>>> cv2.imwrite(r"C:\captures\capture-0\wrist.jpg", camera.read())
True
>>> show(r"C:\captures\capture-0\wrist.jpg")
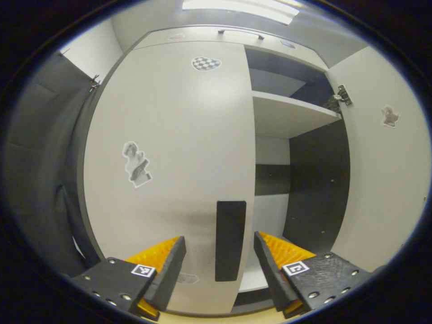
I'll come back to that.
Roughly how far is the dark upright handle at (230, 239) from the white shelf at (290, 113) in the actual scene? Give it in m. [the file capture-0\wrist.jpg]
The distance of the dark upright handle at (230, 239) from the white shelf at (290, 113) is about 0.310 metres.
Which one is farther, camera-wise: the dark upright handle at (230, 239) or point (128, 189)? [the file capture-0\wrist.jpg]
Ranking the dark upright handle at (230, 239) and point (128, 189) by depth, the farther comes out as point (128, 189).
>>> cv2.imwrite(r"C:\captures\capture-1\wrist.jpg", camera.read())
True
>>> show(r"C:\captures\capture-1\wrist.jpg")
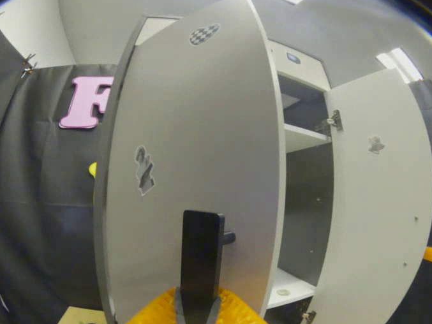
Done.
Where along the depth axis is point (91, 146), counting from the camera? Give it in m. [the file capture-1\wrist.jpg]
Point (91, 146) sits 0.541 metres from the camera.
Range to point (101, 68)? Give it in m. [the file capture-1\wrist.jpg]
From where the picture was taken, point (101, 68) is about 0.612 metres away.
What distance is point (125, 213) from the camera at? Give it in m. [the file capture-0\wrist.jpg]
The camera sees point (125, 213) at a depth of 0.162 metres.
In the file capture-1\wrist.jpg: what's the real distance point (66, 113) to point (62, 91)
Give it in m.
The direct distance between point (66, 113) and point (62, 91) works out to 0.119 metres.
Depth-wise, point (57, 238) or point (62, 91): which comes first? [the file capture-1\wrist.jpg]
From the camera's viewpoint, the closer of point (57, 238) and point (62, 91) is point (57, 238).
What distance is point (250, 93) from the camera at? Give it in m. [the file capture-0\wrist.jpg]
The depth of point (250, 93) is 0.204 metres.
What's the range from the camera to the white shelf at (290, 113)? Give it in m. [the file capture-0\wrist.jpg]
The camera is separated from the white shelf at (290, 113) by 0.282 metres.
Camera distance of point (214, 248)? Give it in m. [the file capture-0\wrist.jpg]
Along the camera's viewing axis, point (214, 248) is 0.170 metres out.
